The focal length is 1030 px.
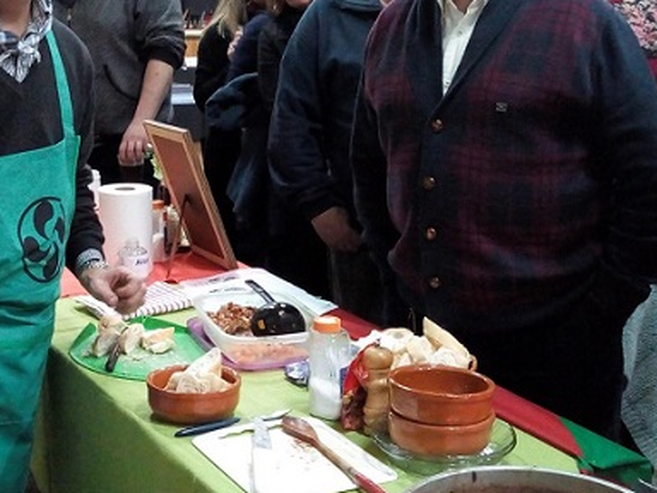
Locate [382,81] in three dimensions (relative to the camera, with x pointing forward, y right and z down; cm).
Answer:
(200, 10, -32)

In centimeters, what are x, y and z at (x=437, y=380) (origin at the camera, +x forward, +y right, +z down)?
(145, 15, 18)

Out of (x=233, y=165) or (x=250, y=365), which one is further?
(x=233, y=165)

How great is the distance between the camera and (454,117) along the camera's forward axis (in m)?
1.84

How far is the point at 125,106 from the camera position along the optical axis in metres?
3.73

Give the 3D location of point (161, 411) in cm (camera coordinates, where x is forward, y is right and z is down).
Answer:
(158, -26, 25)

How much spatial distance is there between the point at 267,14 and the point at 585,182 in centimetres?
168

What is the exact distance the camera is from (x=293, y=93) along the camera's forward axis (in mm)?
2659

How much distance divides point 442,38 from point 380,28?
205 mm

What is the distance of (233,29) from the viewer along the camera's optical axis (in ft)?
12.6

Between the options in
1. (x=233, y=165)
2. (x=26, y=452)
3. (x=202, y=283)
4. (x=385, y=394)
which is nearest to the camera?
(x=385, y=394)

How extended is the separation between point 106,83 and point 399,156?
2023 mm

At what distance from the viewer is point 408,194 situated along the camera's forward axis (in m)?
1.95

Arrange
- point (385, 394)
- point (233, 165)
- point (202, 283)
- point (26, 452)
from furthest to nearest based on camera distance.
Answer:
point (233, 165), point (202, 283), point (26, 452), point (385, 394)

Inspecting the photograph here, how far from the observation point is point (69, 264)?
203 cm

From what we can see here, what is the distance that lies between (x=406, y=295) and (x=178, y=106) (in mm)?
3564

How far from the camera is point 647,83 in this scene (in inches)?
71.6

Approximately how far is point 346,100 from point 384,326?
608 millimetres

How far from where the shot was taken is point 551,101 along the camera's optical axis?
179cm

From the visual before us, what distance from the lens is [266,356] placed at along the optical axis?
184cm

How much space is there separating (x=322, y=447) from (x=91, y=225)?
2.70ft

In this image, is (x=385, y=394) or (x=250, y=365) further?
(x=250, y=365)

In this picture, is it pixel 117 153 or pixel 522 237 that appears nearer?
pixel 522 237
